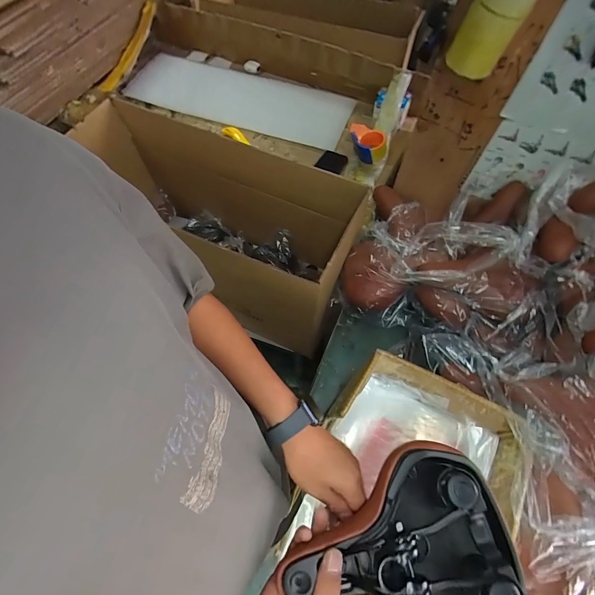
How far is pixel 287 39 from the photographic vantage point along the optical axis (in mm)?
1081

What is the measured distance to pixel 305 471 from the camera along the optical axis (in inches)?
14.86

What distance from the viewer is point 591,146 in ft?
2.07

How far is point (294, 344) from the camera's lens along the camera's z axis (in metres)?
1.09

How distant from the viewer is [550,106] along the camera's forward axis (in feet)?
2.02

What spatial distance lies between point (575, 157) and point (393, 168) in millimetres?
414

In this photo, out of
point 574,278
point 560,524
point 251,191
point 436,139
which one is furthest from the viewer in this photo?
point 251,191

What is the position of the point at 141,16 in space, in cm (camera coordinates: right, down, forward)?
(-55.6, -100.1, 116.1)

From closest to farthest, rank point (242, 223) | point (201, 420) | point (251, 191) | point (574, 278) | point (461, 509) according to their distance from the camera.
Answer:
point (201, 420) → point (461, 509) → point (574, 278) → point (251, 191) → point (242, 223)

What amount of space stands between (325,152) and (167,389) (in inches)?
37.47

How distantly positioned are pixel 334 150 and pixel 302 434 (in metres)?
0.88

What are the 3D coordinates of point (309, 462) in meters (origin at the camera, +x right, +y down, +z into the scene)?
(0.014, 0.192, 0.378)

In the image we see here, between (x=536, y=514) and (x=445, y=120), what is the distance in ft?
2.46

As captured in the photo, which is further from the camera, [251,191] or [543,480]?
[251,191]

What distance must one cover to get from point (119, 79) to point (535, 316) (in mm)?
1484

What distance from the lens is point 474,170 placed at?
77.2 cm

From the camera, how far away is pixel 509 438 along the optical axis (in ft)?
1.96

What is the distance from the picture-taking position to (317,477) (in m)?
0.38

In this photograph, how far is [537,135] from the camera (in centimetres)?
66.0

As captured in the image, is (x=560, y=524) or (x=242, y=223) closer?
(x=560, y=524)

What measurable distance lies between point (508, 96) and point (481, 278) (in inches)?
14.26

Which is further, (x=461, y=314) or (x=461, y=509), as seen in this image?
(x=461, y=314)

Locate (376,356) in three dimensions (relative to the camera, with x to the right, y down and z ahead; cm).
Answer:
(14.7, 11.0, 60.2)
